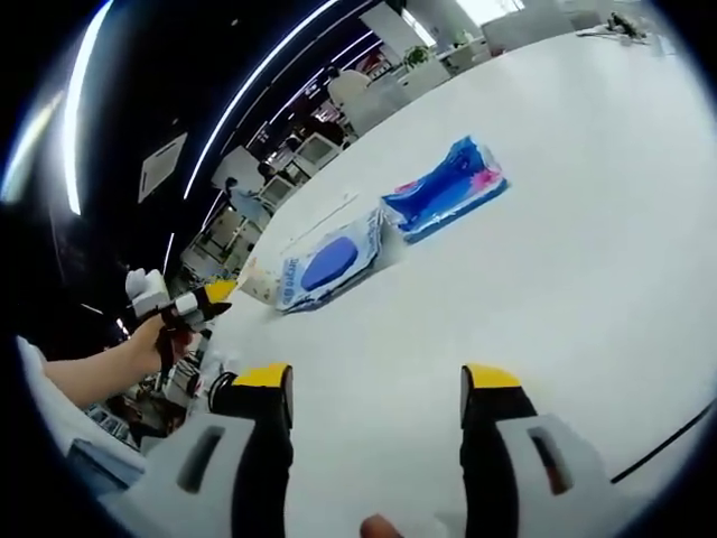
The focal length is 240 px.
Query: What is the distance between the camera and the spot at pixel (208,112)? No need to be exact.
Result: 284 cm
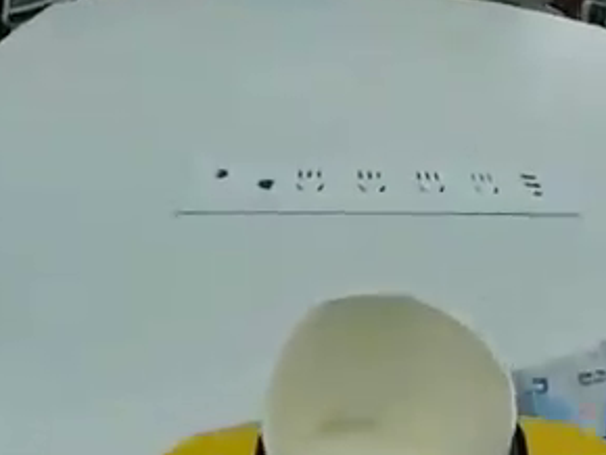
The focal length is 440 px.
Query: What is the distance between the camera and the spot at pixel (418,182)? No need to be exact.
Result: 30 cm
